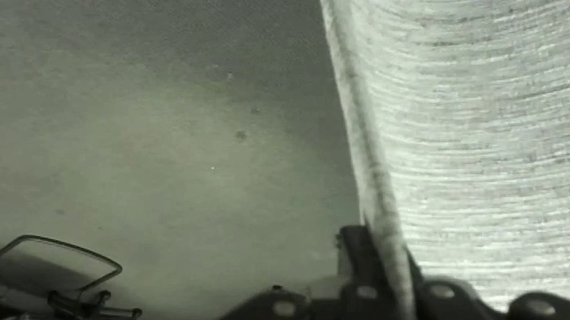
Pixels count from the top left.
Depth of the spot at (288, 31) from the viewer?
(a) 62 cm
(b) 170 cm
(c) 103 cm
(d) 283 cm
(b) 170 cm
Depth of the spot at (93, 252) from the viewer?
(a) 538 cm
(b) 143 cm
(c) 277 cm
(c) 277 cm
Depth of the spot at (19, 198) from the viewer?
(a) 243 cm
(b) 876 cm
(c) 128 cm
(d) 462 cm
(a) 243 cm
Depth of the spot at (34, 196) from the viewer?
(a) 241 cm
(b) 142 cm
(a) 241 cm
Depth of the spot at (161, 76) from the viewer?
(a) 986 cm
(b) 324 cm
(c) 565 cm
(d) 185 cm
(d) 185 cm
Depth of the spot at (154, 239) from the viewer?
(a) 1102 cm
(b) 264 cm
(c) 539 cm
(b) 264 cm
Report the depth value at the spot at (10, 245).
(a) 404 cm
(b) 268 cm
(b) 268 cm
